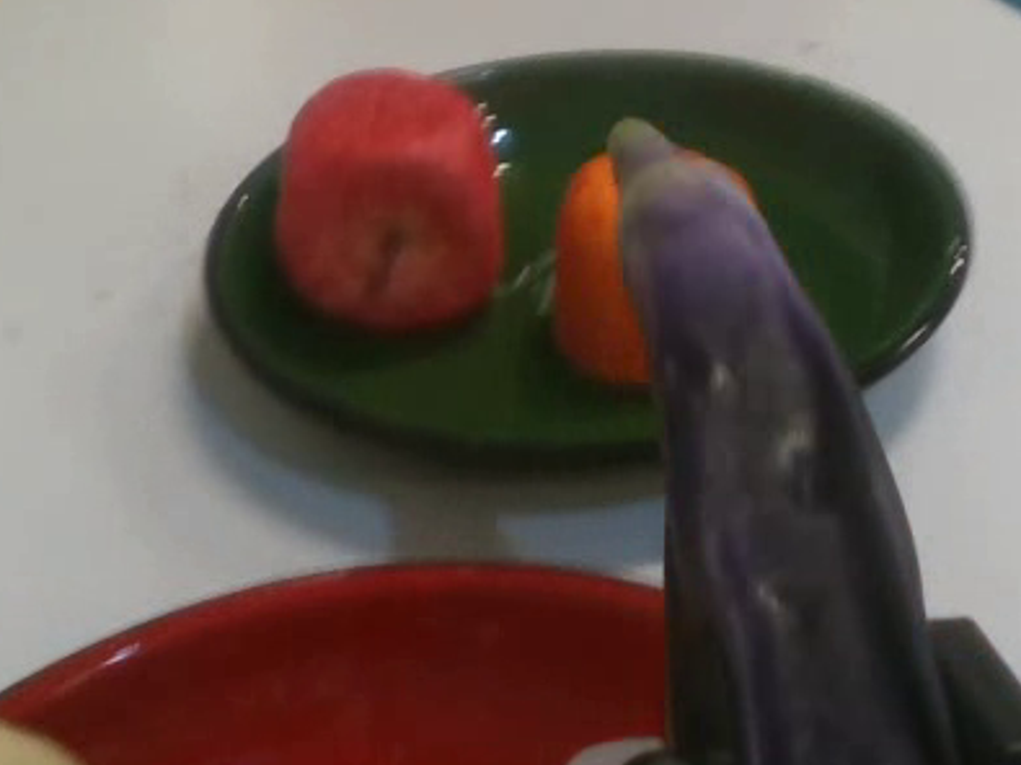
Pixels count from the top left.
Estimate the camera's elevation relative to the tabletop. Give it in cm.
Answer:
Roughly 26.7 centimetres.
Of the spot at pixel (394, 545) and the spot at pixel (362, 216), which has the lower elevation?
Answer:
The spot at pixel (394, 545).
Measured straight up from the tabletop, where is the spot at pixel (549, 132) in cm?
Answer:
Roughly 1.7 centimetres.
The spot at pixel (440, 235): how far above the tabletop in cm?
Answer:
Roughly 3.5 centimetres.
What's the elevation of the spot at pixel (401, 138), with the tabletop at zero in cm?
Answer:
Roughly 6.2 centimetres.
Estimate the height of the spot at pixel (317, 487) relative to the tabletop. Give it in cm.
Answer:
Roughly 0.0 centimetres.
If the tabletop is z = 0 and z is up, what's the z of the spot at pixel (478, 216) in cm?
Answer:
Roughly 3.6 centimetres.
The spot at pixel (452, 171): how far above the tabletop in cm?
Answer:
Roughly 5.3 centimetres.
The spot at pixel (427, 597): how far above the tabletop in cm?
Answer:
Roughly 3.3 centimetres.
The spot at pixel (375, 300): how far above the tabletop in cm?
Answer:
Roughly 1.7 centimetres.
